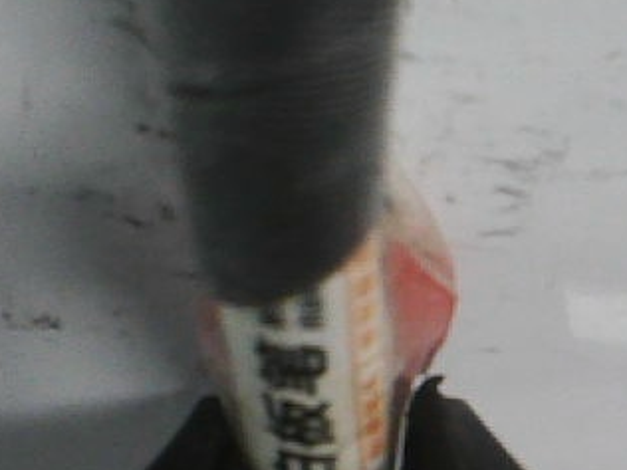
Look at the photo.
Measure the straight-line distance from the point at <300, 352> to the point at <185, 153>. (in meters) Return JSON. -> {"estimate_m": 0.022}
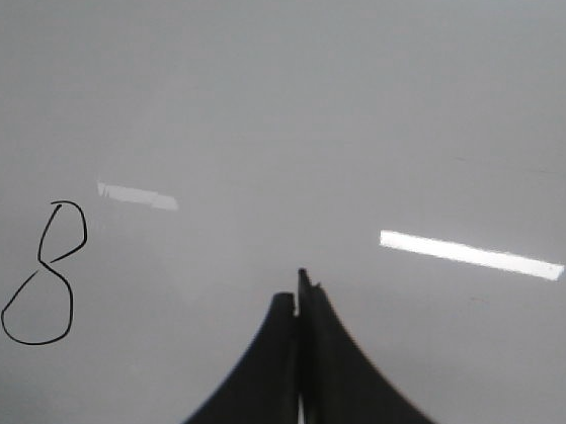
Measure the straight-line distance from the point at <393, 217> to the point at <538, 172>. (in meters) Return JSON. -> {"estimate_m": 0.105}
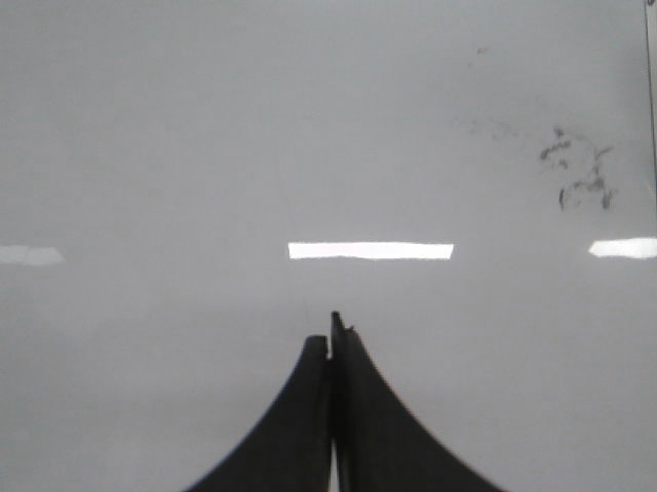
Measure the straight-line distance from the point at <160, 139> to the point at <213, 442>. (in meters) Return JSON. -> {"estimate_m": 0.217}
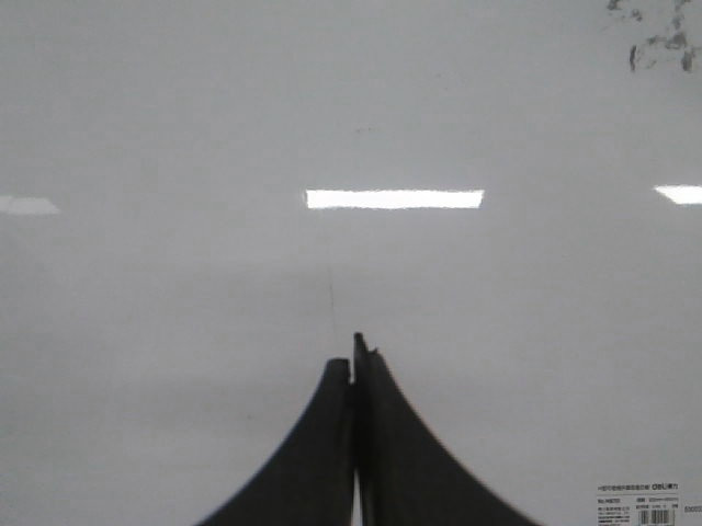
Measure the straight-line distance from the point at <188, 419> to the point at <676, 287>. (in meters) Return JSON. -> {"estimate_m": 0.281}
